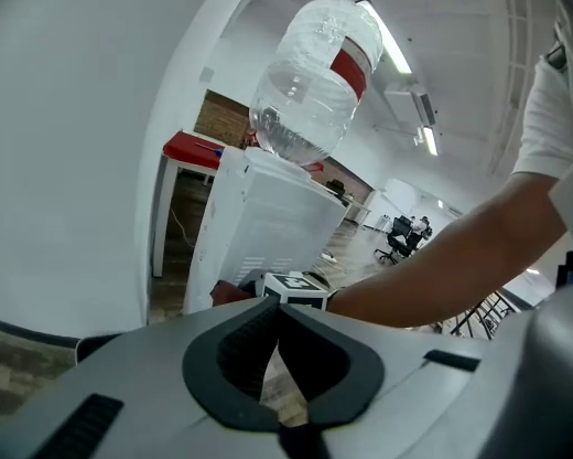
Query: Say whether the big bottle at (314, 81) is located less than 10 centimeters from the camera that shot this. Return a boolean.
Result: False
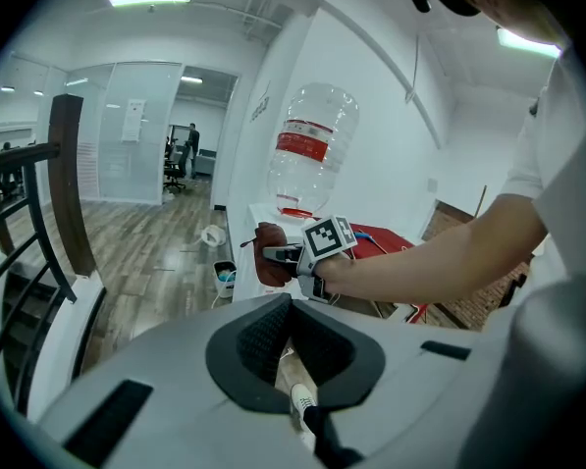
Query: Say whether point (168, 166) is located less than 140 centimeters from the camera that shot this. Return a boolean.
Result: False
